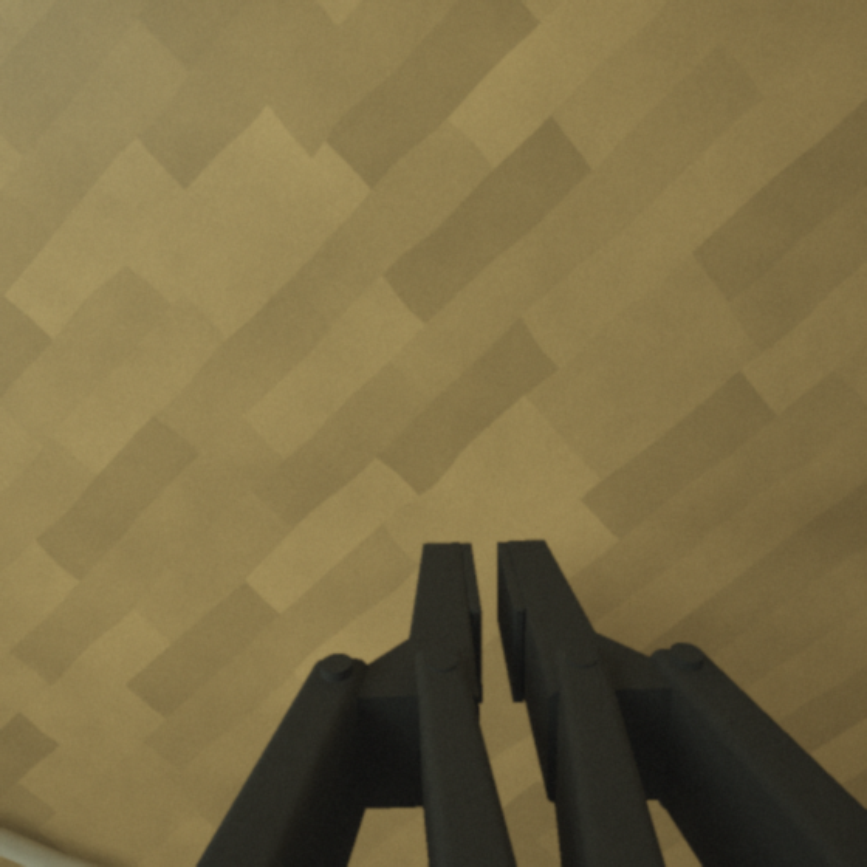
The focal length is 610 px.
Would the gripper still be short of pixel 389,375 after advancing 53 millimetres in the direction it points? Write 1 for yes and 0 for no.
0
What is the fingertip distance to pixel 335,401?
Roughly 57 millimetres.
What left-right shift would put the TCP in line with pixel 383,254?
Left by 23 millimetres.
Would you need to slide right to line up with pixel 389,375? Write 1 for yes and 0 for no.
0
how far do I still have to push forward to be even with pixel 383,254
Roughly 29 millimetres.
